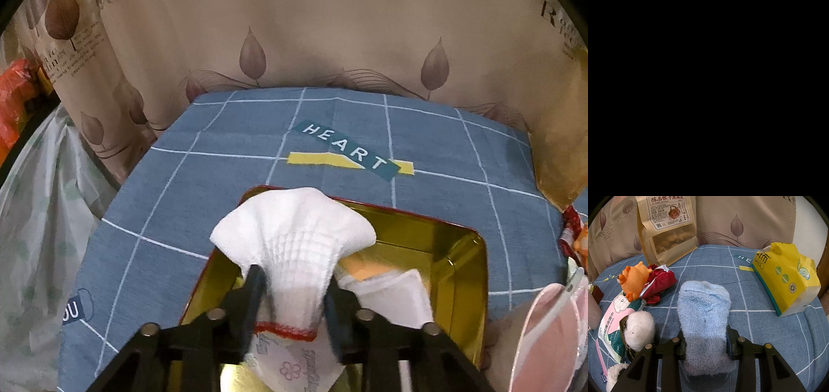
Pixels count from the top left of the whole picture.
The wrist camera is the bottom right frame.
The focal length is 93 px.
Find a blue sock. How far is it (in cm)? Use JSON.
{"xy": [704, 316], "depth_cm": 9.6}
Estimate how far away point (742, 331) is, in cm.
11.6
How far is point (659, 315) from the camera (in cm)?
13.1
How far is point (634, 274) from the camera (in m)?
0.11
